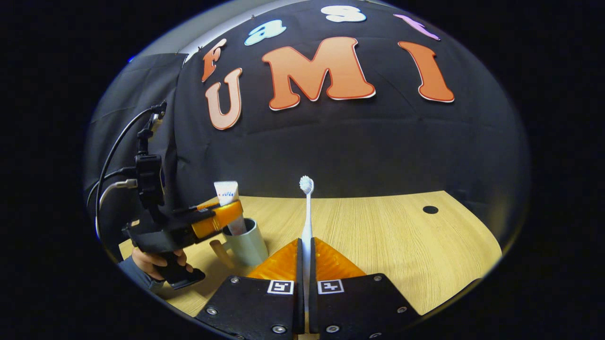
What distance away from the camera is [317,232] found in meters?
0.347

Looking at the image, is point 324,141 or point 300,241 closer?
point 300,241

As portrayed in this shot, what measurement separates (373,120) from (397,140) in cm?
10.2

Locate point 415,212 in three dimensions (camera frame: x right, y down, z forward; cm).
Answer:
(30.8, 12.1, 33.0)

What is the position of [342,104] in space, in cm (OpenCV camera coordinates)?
(11.4, -24.1, 40.5)

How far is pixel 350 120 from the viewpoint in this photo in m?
0.420

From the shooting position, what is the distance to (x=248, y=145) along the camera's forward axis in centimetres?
59.9

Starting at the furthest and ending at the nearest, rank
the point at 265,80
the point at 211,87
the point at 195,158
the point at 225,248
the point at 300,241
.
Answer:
the point at 195,158
the point at 211,87
the point at 265,80
the point at 225,248
the point at 300,241

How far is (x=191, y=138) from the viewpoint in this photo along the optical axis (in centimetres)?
71.2

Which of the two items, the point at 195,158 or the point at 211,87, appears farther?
the point at 195,158

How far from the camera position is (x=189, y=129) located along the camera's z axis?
69.3cm

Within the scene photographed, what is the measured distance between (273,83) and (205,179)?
71.8cm

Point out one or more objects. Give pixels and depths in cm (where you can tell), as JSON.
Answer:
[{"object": "wooden desktop", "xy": [387, 245], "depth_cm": 24.5}, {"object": "wooden handle", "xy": [219, 250], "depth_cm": 19.8}, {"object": "white toothbrush", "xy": [307, 212]}, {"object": "grey-green cup", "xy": [246, 245], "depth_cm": 22.1}]

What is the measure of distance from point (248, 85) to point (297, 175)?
1.524 ft

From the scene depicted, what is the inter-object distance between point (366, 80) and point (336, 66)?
0.339 ft

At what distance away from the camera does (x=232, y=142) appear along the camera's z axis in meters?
0.624

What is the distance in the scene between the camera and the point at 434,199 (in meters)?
0.356

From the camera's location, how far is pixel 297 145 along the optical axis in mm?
519
